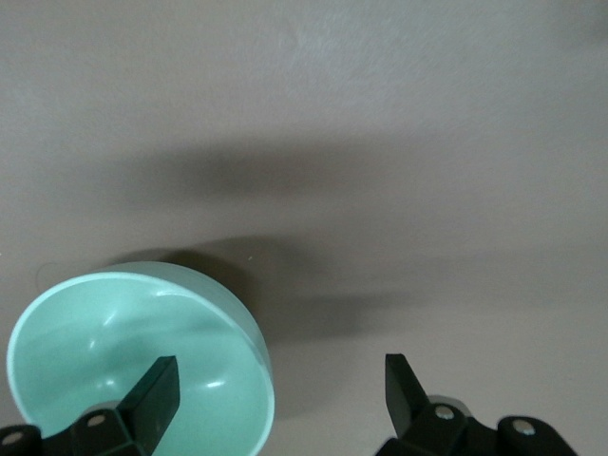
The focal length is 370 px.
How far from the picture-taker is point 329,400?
0.801 feet

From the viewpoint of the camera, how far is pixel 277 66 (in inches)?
7.15

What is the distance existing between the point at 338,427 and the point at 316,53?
0.770 ft

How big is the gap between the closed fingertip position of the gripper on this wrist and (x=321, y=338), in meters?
0.070

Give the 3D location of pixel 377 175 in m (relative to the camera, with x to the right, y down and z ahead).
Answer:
(0.038, -0.029, 0.196)

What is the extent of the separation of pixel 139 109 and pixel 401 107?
0.136m

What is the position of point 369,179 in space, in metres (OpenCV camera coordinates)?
(0.034, -0.027, 0.197)

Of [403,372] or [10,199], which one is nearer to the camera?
[403,372]

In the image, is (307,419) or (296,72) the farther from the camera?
(307,419)

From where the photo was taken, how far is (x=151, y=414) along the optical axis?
0.407 ft

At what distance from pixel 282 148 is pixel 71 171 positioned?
119 mm

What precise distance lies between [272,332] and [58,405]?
0.420ft

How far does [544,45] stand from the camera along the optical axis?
0.568 feet

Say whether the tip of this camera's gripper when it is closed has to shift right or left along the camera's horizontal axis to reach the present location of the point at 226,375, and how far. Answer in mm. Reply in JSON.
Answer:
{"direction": "left", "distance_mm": 39}

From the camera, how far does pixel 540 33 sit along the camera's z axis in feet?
0.563

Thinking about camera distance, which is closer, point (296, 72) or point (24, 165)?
point (296, 72)

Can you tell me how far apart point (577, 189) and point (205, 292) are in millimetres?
199

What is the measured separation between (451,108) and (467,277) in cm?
9.5

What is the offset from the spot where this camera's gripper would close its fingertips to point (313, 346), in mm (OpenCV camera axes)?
(16, 14, 68)

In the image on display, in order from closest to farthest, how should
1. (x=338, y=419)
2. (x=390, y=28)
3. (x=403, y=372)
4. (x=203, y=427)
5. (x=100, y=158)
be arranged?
(x=403, y=372) < (x=390, y=28) < (x=100, y=158) < (x=203, y=427) < (x=338, y=419)

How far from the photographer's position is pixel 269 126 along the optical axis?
7.52 inches

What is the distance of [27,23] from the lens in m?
0.180

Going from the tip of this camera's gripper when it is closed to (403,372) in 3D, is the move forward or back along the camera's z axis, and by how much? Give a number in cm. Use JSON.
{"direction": "back", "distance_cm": 3.4}

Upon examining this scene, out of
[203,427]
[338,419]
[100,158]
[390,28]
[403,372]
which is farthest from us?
[338,419]

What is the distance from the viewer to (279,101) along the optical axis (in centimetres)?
18.7

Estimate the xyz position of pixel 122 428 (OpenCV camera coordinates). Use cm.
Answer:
(-5.1, 5.5, 10.1)

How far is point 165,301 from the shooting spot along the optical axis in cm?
22.1
